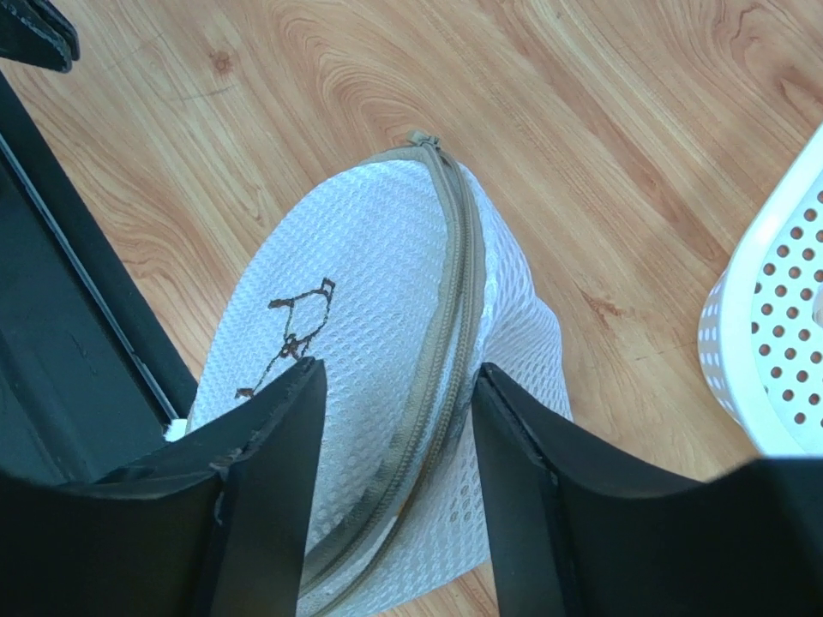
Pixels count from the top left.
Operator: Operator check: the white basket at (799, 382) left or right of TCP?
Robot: I'd say right.
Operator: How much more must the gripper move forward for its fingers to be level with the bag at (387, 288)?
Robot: About 1.6 in along the axis.
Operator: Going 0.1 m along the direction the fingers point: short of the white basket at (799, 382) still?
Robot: No.
